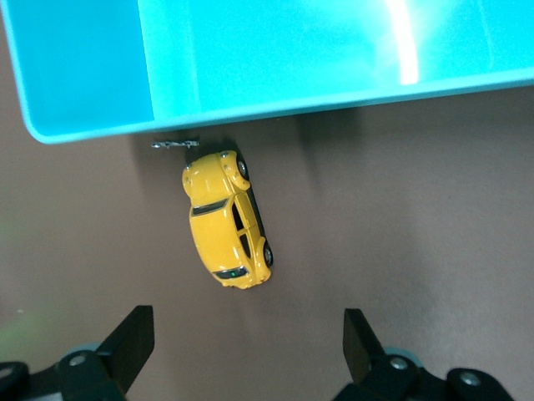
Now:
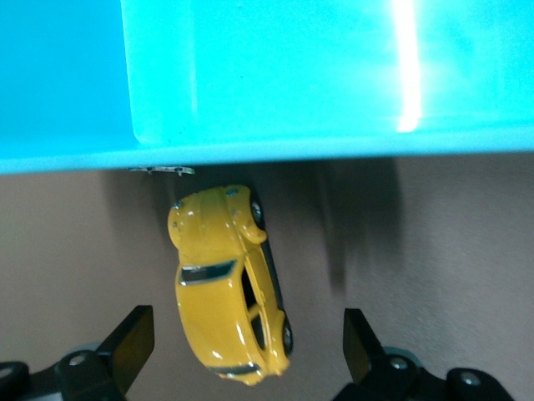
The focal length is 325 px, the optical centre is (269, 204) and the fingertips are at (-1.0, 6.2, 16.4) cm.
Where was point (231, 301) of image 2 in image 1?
[225, 223]
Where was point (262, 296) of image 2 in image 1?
[247, 223]
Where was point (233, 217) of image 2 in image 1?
[225, 170]
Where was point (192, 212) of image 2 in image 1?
[198, 170]
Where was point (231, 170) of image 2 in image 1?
[224, 140]
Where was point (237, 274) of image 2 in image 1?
[229, 206]
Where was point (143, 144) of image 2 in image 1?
[158, 117]
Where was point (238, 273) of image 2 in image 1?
[229, 206]
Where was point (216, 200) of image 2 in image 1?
[214, 160]
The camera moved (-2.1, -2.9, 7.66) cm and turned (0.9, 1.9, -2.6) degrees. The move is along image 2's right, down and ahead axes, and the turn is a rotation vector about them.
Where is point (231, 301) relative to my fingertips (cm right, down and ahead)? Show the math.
Match in image 1: (225, 223)
Lens distortion: small
With the camera's turn undone = (225, 223) rotated by (-0.9, -1.9, 2.6) degrees = (213, 226)
Shift in y = 226 - 301 = -75 px
Pixels from centre = 226 - 204 = 22 px
Depth = (focal length × move down - pixels from centre × move ahead) / shift = (325 × (-2.9) - 22 × 7.66) / (-75) = (-942.5 - 168.52) / (-75) = -1111.02 / (-75) = 14.8 cm
Right of the camera = (x - centre x) × depth / focal length = (231 - 269) × 14.8 / 325 = -1.7 cm
Down from the camera = (y - centre y) × depth / focal length = (301 - 204) × 14.8 / 325 = 4.4 cm
From the fingertips = (right, down, depth) - fingertips = (-1.7, 4.4, 14.8) - (-1.0, 6.2, 16.4) = (-0.7, -1.8, -1.6) cm
Is that point where the fingertips would close? no
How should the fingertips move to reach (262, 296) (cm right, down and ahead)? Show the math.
Match in image 1: (247, 223)
Lens distortion: small
With the camera's turn undone = (247, 223) rotated by (-0.9, -1.9, 2.6) degrees = (235, 227)
Shift in y = 227 - 296 = -69 px
Pixels from centre = 227 - 204 = 23 px
Depth = (focal length × move down - pixels from centre × move ahead) / shift = (325 × (-2.9) - 23 × 7.66) / (-69) = (-942.5 - 176.18) / (-69) = -1118.68 / (-69) = 16.2 cm
Right of the camera = (x - centre x) × depth / focal length = (262 - 269) × 16.2 / 325 = -0.3 cm
Down from the camera = (y - centre y) × depth / focal length = (296 - 204) × 16.2 / 325 = 4.6 cm
From the fingertips = (right, down, depth) - fingertips = (-0.3, 4.6, 16.2) - (-1.0, 6.2, 16.4) = (0.7, -1.6, -0.2) cm
Is that point where the fingertips would close? maybe
